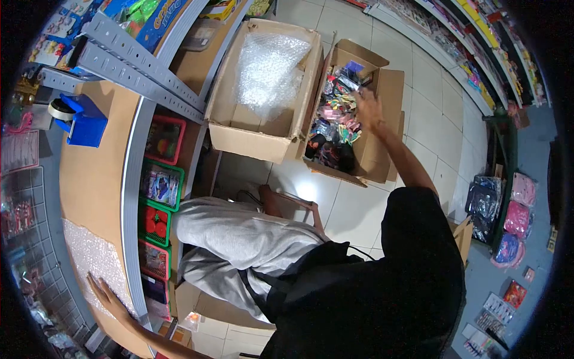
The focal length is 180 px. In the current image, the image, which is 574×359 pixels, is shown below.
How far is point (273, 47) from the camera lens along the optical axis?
0.43 meters

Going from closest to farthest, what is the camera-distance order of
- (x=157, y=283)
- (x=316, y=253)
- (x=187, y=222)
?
(x=316, y=253) < (x=187, y=222) < (x=157, y=283)

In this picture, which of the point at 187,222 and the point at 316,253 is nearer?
the point at 316,253

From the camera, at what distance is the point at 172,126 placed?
44.0 cm

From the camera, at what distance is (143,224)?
47.8cm

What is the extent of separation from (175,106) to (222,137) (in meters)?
0.15

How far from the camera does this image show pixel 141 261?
0.49 m

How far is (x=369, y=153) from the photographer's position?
0.50 metres

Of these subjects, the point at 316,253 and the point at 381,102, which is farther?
the point at 381,102

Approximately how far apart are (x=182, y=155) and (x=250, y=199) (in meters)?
0.52

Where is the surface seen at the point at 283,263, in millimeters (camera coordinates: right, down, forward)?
(5, 195, 418)

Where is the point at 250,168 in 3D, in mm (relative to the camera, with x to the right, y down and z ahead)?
(-157, -70, 928)

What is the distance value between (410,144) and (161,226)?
1.44 metres

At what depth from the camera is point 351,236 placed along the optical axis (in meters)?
1.02

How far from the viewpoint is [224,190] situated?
91.9cm

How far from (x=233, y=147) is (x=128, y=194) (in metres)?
0.29

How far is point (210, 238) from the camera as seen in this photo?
0.44m

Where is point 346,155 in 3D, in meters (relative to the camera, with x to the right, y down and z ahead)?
(0.211, -0.088, 0.566)

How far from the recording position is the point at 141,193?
46.8 cm

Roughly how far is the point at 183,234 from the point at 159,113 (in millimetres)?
359

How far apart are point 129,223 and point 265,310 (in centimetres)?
39.5

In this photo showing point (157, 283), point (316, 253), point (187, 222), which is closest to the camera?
point (316, 253)
